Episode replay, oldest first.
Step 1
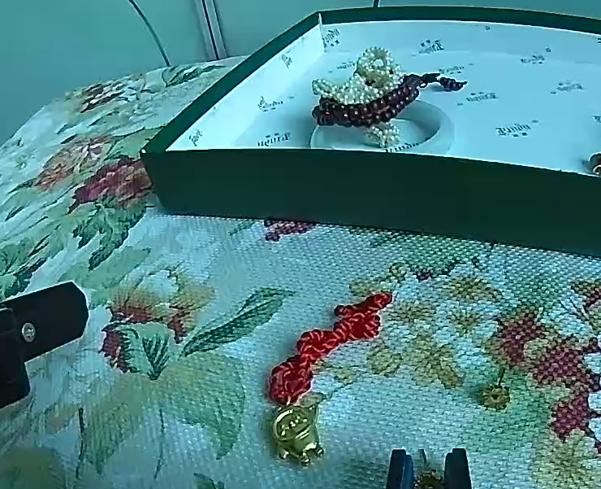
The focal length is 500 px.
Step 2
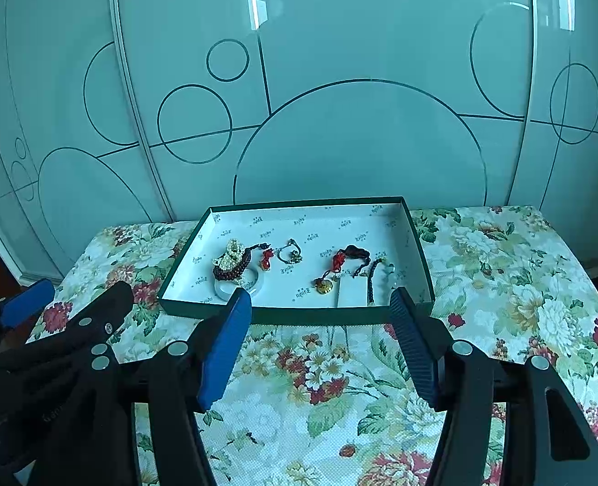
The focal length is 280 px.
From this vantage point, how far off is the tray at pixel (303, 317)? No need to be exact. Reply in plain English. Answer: The range from the camera to the tray at pixel (303, 317) is 30 cm.
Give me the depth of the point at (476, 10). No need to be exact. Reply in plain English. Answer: The z-distance from the camera to the point at (476, 10) is 25 cm.
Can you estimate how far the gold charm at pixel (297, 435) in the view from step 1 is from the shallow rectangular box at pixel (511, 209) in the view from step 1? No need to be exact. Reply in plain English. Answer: The actual distance between the shallow rectangular box at pixel (511, 209) in the view from step 1 and the gold charm at pixel (297, 435) in the view from step 1 is close to 11 cm.
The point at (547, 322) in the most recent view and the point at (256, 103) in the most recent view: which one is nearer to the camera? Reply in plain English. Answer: Weighing the point at (547, 322) in the most recent view against the point at (256, 103) in the most recent view for camera distance, the nearer is the point at (547, 322) in the most recent view.
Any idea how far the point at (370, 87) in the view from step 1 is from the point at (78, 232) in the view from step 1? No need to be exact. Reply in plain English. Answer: distance from the point at (370, 87) in the view from step 1 to the point at (78, 232) in the view from step 1 is roughly 17 cm
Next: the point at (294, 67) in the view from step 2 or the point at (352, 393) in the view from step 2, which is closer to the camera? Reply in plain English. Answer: Comparing the point at (294, 67) in the view from step 2 and the point at (352, 393) in the view from step 2, the smaller distance from the camera belongs to the point at (352, 393) in the view from step 2.
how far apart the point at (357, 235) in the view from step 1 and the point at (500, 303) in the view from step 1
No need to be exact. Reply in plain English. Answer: Measured point to point, the point at (357, 235) in the view from step 1 and the point at (500, 303) in the view from step 1 are 7 cm apart.
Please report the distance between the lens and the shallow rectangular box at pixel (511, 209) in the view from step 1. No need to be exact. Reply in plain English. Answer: The depth at the shallow rectangular box at pixel (511, 209) in the view from step 1 is 16 cm.
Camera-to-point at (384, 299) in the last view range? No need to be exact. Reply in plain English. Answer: From where the picture was taken, the point at (384, 299) in the last view is about 32 cm away.
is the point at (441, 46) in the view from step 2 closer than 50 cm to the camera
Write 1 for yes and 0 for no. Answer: 1
